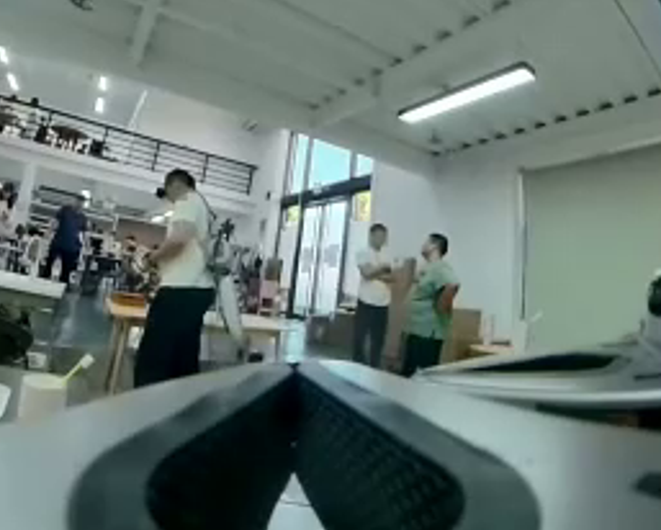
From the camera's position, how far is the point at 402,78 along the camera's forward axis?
2.522 metres

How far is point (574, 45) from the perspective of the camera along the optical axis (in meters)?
2.044

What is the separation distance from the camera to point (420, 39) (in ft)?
7.362

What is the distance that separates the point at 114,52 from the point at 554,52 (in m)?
3.120

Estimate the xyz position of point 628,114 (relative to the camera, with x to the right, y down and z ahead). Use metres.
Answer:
(2.484, -1.098, 2.635)

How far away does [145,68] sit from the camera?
244.5cm

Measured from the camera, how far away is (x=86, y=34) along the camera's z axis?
2129 millimetres

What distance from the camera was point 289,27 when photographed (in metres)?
2.158

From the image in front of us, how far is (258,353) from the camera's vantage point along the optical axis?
3212 millimetres

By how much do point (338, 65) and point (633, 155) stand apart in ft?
8.340

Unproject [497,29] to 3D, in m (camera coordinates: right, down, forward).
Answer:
(0.995, -1.293, 1.875)

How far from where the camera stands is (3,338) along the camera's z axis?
1635mm

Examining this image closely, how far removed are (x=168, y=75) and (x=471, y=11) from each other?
221.2 centimetres

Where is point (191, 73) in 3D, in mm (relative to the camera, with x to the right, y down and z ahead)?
(-1084, -1475, 2643)

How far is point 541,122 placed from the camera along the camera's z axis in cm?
321.6
